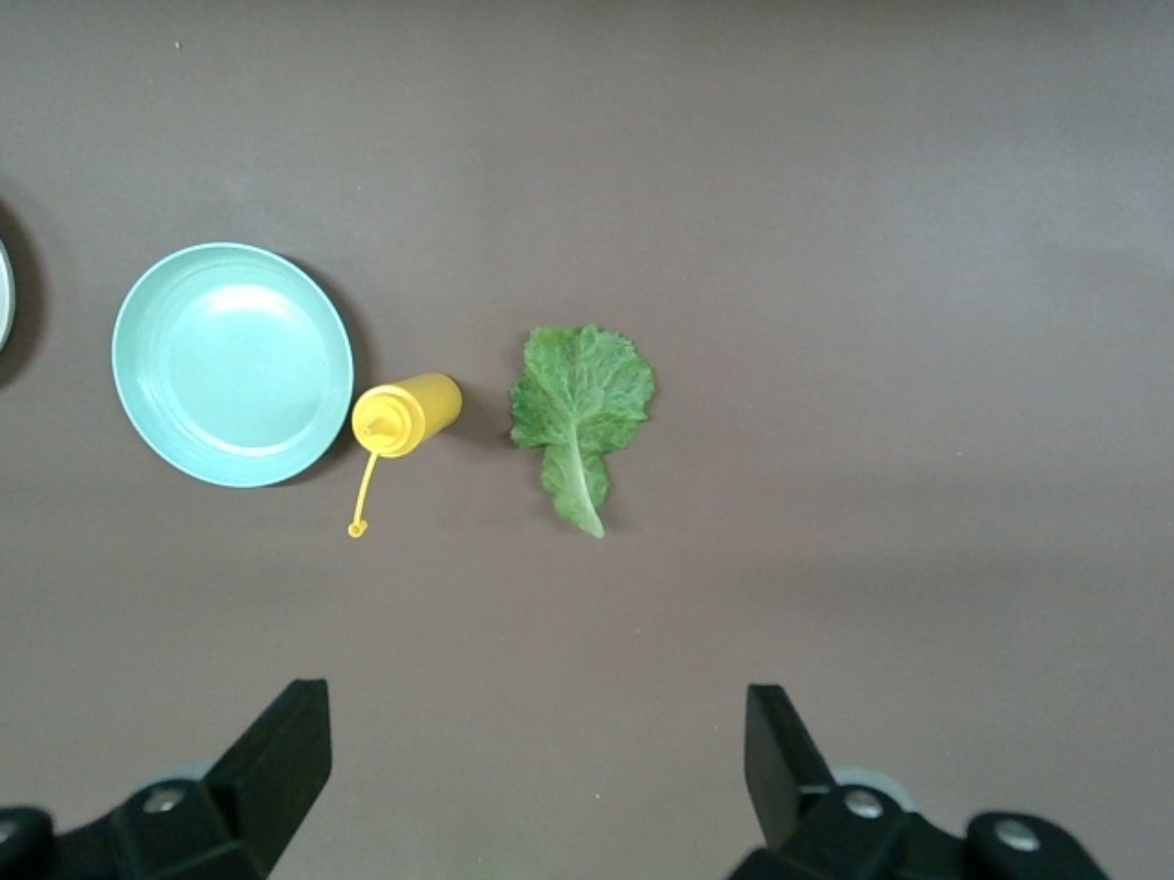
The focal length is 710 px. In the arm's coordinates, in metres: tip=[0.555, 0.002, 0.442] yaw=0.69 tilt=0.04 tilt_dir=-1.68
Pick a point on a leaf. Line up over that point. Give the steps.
Leaf: at (584, 389)
Spot straight below the gripper: (589, 439)
Error right in the image ≈ -0.003 m
Error up in the image ≈ 0.042 m
Image right, in the arm's axes = (cos(yaw), sin(yaw)) = (cos(0.69), sin(0.69)) = (0.771, 0.637)
Image up, in the arm's axes = (-sin(yaw), cos(yaw)) = (-0.637, 0.771)
Move = error right × image right + error up × image up = -0.003 × (0.771, 0.637) + 0.042 × (-0.637, 0.771) = (-0.029, 0.030) m
Target = tip + move = (0.555, 0.002) + (-0.029, 0.030) = (0.526, 0.032) m
Distance to move = √((-0.029)² + 0.030²) = 0.042 m
Already lined up (within 0.02 m)? 0.042 ≥ 0.02, so no
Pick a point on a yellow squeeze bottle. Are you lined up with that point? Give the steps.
Yellow squeeze bottle: at (397, 417)
Spot straight below the gripper: (589, 439)
Error right in the image ≈ -0.117 m
Error up in the image ≈ 0.036 m
Image right, in the arm's axes = (cos(yaw), sin(yaw)) = (cos(0.69), sin(0.69)) = (0.771, 0.637)
Image up, in the arm's axes = (-sin(yaw), cos(yaw)) = (-0.637, 0.771)
Move = error right × image right + error up × image up = -0.117 × (0.771, 0.637) + 0.036 × (-0.637, 0.771) = (-0.113, -0.047) m
Target = tip + move = (0.555, 0.002) + (-0.113, -0.047) = (0.442, -0.045) m
Distance to move = √((-0.113)² + (-0.047)²) = 0.122 m
Lined up (within 0.02 m)? 0.122 ≥ 0.02, so no
